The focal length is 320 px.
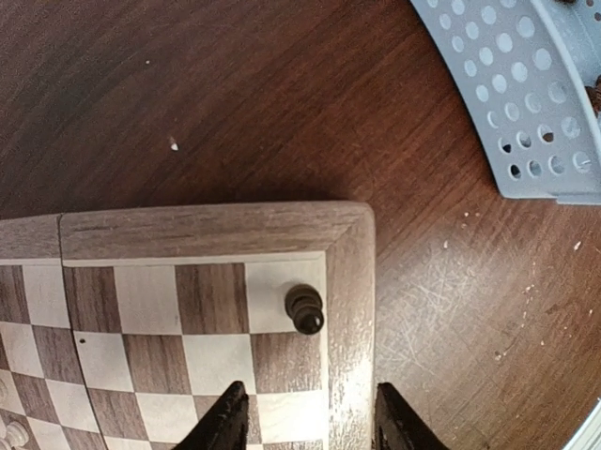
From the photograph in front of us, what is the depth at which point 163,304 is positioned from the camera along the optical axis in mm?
122

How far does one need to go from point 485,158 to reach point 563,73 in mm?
83

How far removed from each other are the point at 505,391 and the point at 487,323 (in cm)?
6.3

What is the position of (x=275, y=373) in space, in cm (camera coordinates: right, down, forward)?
(-1.5, 6.1, 13.0)

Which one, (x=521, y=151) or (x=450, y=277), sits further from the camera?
(x=450, y=277)

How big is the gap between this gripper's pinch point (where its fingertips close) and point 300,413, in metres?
0.051

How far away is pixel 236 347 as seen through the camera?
0.127 metres

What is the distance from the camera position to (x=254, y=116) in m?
0.147

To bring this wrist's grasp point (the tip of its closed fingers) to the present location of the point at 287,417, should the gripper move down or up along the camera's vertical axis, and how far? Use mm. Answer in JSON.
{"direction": "down", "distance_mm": 33}

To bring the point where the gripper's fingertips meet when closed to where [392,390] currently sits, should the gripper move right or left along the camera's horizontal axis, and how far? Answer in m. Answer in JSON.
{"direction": "right", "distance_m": 0.024}

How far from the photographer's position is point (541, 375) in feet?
0.585

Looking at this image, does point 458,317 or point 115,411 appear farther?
point 458,317

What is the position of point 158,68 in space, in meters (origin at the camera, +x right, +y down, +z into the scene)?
(-0.080, -0.088, 0.140)

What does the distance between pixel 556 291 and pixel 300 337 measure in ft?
0.608

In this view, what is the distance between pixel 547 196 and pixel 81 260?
222 mm

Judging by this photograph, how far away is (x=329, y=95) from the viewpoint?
0.151 metres

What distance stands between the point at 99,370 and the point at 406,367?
0.533 ft

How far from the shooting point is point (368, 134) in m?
0.154

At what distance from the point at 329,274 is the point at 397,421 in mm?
70

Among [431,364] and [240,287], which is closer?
[240,287]

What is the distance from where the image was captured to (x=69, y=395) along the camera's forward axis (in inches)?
4.62

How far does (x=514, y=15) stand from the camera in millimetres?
89

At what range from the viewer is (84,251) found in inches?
4.59

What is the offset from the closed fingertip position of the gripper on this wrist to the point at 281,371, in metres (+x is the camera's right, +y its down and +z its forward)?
(-0.013, 0.008, 0.037)

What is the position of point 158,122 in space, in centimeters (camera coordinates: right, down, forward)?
(-7.7, -5.7, 14.2)
